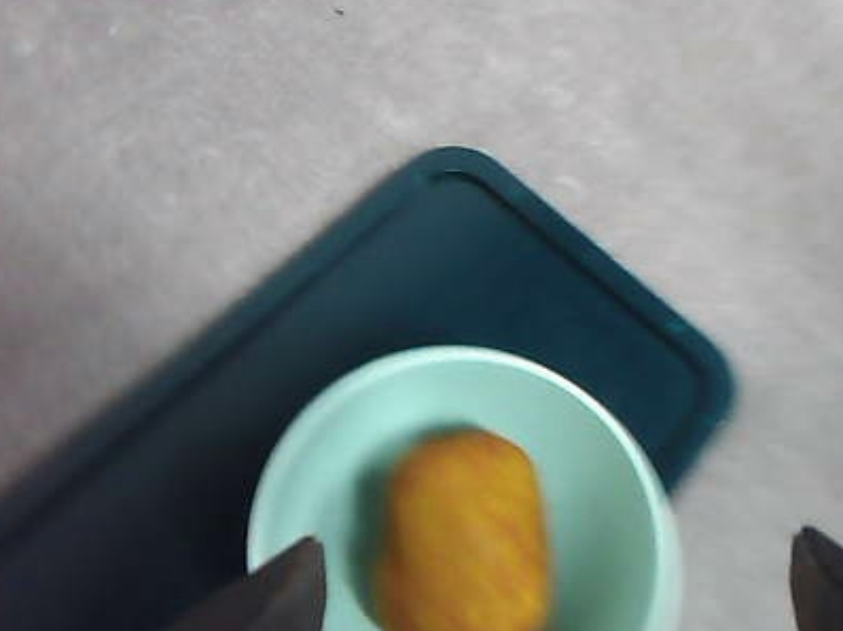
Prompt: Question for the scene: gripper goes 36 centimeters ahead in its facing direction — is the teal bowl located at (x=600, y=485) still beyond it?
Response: no

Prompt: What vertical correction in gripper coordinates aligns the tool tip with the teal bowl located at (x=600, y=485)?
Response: 8.5 centimeters down

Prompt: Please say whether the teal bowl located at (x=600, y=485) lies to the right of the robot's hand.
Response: yes

